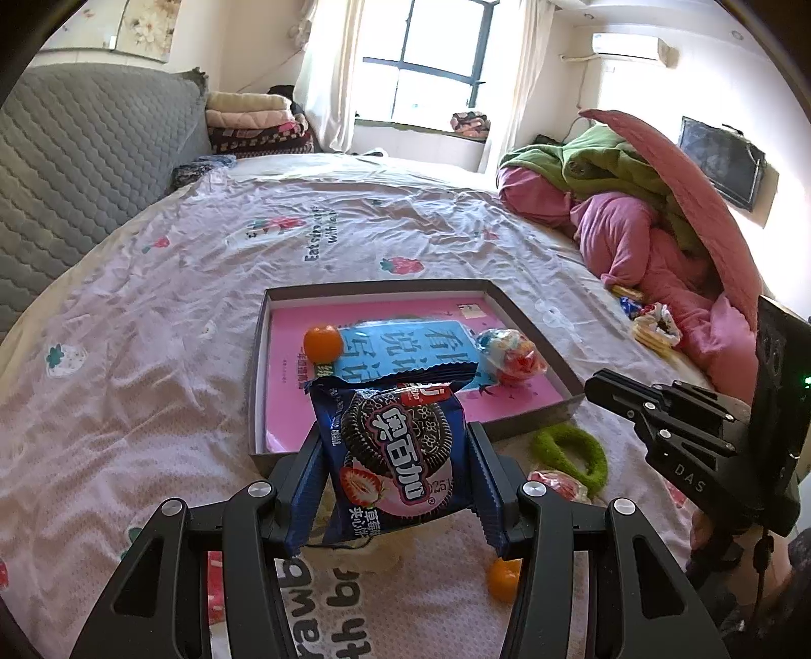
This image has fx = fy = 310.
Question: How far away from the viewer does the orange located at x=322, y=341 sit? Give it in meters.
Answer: 0.291

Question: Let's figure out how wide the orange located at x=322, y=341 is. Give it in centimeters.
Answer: 3.8

